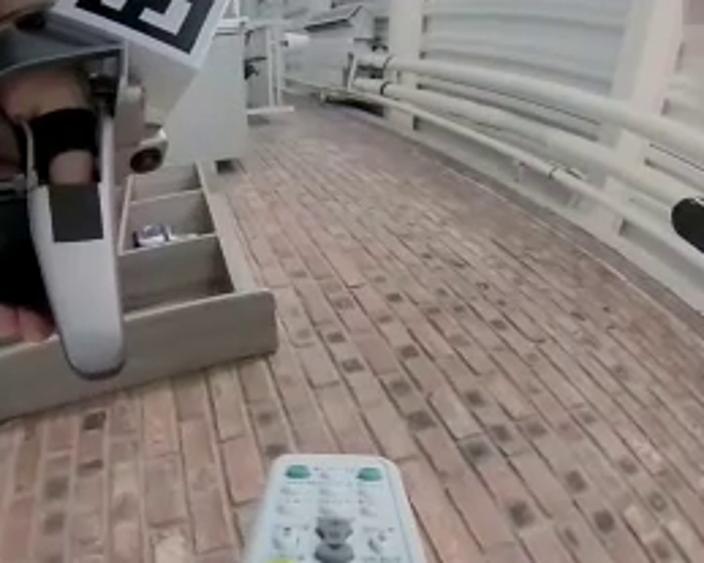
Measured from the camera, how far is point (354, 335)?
32.41 inches

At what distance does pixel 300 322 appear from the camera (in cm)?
85.7

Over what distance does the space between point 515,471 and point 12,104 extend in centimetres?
65.5

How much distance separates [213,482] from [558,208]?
165.6 centimetres

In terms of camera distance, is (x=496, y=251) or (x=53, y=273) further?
(x=496, y=251)

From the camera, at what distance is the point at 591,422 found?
646mm

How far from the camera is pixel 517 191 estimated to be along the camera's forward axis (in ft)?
5.97

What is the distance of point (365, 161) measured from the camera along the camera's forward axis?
2.02 m

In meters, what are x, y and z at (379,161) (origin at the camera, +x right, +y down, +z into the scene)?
(0.127, -0.568, 2.048)

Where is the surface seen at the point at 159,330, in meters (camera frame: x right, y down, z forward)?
(-0.316, 0.066, 0.644)

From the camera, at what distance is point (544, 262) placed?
120.7 centimetres

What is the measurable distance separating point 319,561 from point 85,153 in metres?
0.17

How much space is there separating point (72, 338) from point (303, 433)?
0.50 meters

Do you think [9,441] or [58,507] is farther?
[9,441]

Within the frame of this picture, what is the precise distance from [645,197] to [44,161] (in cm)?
164.4

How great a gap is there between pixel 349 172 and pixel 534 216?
0.77 metres

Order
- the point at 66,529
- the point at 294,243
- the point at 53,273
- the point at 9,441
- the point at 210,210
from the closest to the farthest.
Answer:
the point at 53,273
the point at 66,529
the point at 9,441
the point at 210,210
the point at 294,243

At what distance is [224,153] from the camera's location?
1.76 metres

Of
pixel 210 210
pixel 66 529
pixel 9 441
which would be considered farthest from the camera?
pixel 210 210

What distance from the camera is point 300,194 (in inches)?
61.98

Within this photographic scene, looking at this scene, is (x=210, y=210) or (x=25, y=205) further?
(x=210, y=210)

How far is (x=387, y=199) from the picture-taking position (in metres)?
1.56

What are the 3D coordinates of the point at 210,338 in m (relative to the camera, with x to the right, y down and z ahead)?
(-0.244, 0.090, 0.693)
